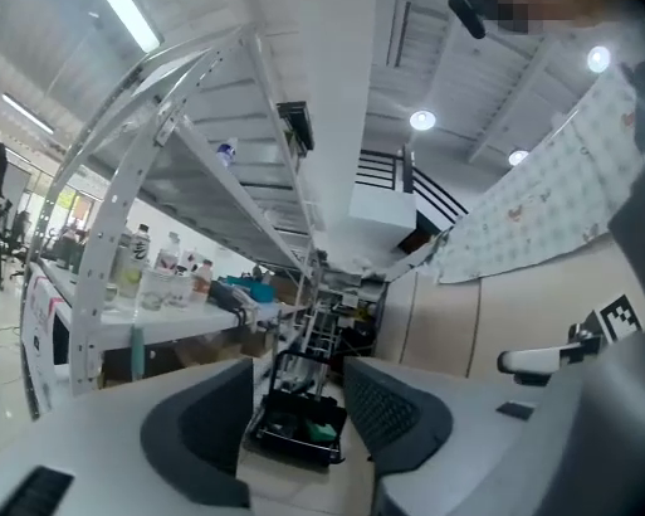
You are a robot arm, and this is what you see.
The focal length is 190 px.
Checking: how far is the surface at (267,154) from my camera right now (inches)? 37.1
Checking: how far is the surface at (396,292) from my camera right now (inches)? 84.7
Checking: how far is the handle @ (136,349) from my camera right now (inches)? 8.9
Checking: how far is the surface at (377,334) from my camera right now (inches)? 95.7
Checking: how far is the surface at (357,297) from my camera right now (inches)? 142.7
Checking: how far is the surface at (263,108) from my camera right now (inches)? 25.3
